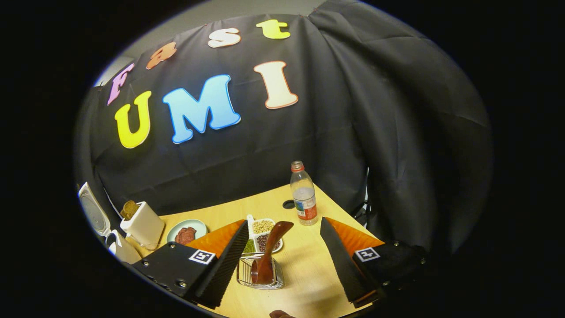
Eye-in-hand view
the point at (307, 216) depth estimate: 0.34 m
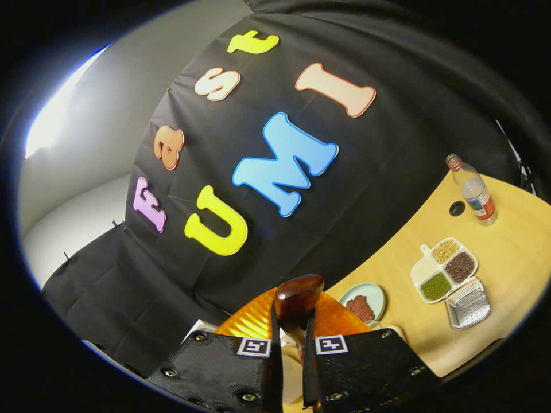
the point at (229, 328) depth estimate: 0.07 m
